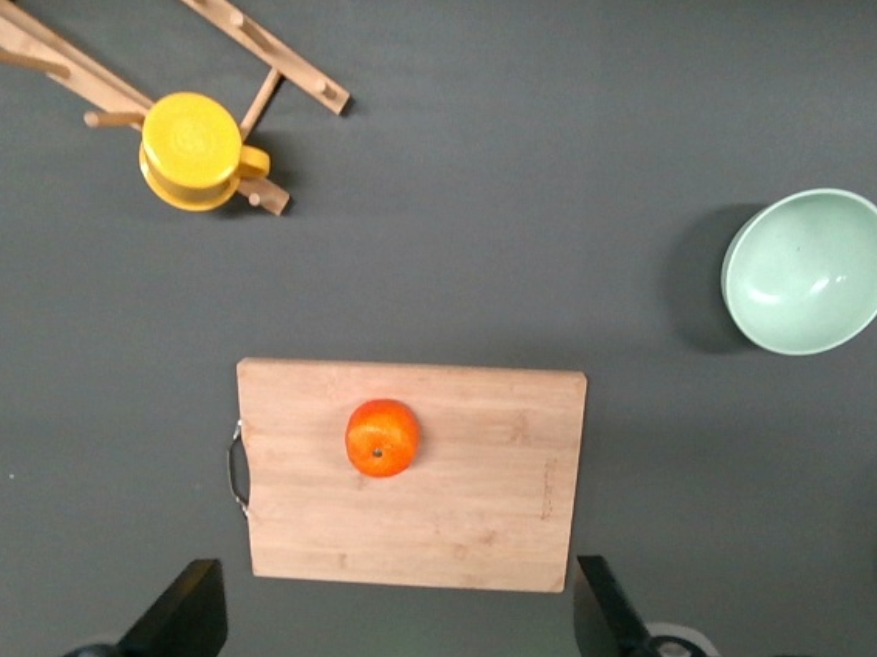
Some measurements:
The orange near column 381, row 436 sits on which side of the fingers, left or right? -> left
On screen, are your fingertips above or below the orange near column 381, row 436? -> below
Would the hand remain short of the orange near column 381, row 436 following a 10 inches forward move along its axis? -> yes
